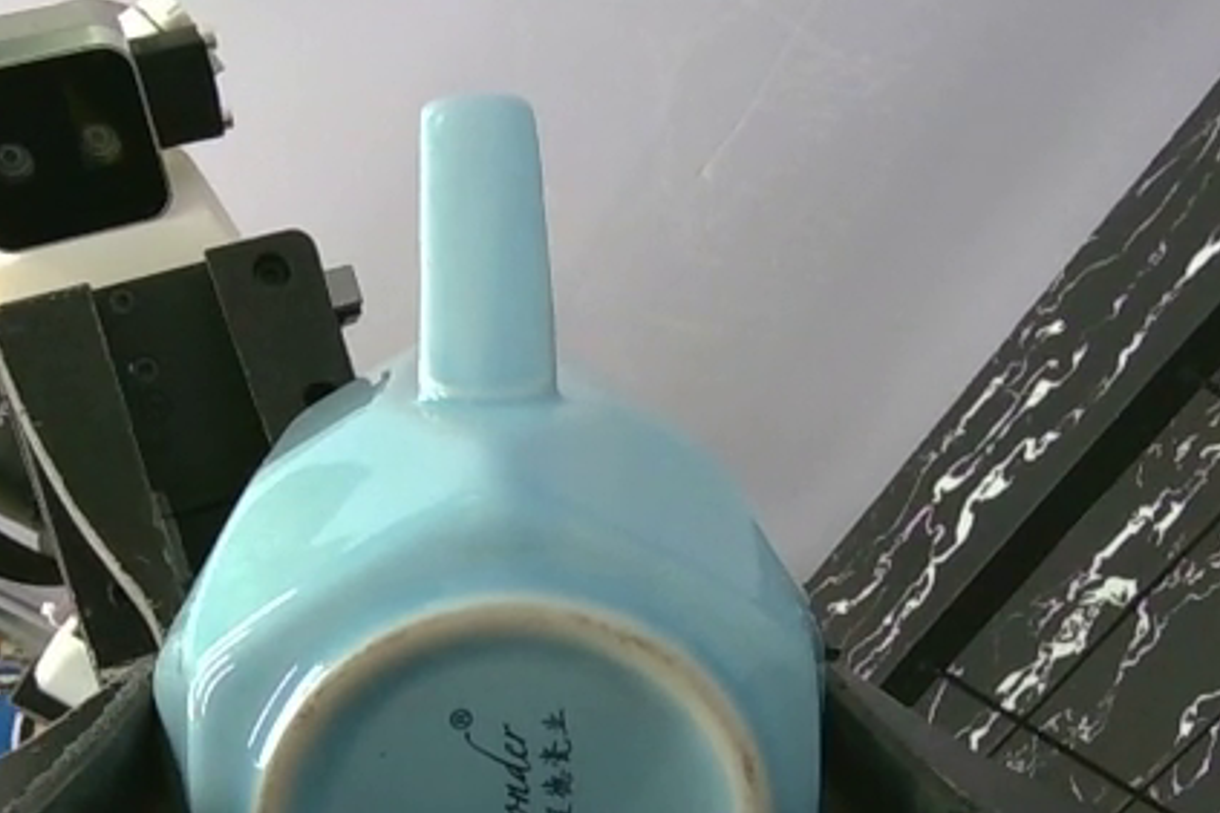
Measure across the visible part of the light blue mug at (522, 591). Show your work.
Real span ≈ 6.4 cm
Endpoints: (186, 783), (725, 477)
Span in pixels = sqrt((725 - 186)^2 + (783 - 477)^2) = 620 px
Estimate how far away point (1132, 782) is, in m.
0.45
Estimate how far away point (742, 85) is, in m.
0.69
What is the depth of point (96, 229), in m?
0.25
